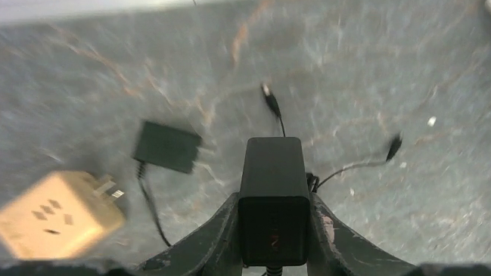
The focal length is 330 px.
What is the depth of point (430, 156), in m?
0.329
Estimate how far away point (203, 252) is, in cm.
8.1
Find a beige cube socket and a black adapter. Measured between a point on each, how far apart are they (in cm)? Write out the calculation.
Beige cube socket: pixel (55, 215), depth ≈ 22.9 cm
Black adapter: pixel (272, 173), depth ≈ 13.1 cm
Gap across the image ≈ 15.9 cm
Depth gap = 22.9 − 13.1 = 9.8 cm
Distance = √(gap across the image² + depth gap²) = √(15.9² + 9.8²) = 18.7 cm
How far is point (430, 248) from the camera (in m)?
0.324
